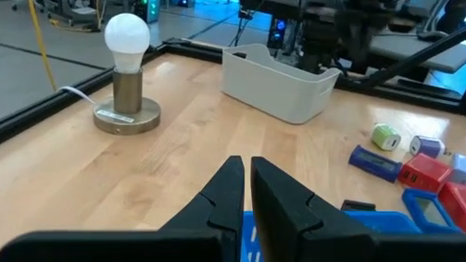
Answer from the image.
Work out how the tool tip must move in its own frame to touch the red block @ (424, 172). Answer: Go 25.0 centimeters right, 14.2 centimeters down and 23.2 centimeters forward.
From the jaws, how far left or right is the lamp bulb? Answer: Best guess: 12.9 centimeters left.
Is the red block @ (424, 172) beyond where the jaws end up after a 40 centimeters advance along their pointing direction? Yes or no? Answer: No
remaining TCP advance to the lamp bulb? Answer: 30.2 centimeters.
